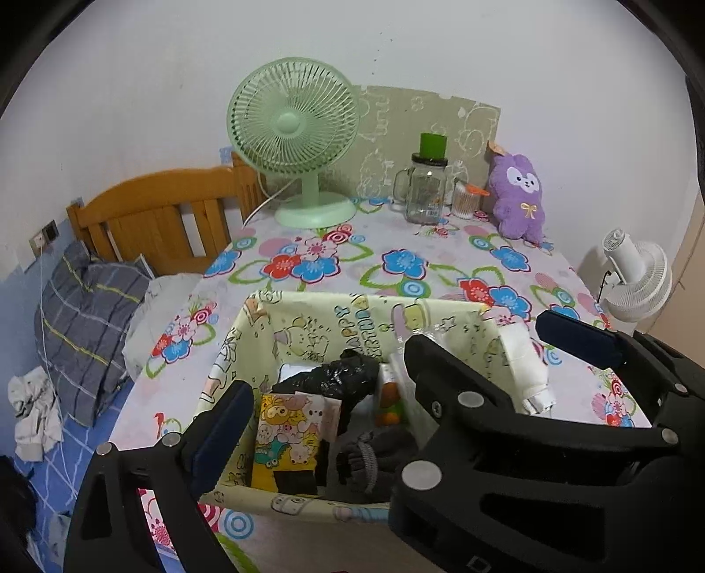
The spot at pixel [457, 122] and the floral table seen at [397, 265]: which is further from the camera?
The farther one is the spot at pixel [457, 122].

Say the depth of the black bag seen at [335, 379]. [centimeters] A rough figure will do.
Around 21 centimeters.

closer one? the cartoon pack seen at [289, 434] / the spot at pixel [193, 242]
The cartoon pack seen at [289, 434] is closest.

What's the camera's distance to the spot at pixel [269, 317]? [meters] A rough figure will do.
Roughly 0.22 meters.

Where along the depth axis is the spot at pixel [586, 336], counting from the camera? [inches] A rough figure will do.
It's roughly 4 inches from the lens.

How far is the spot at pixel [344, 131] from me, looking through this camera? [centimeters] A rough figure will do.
Somewhere near 36 centimeters.

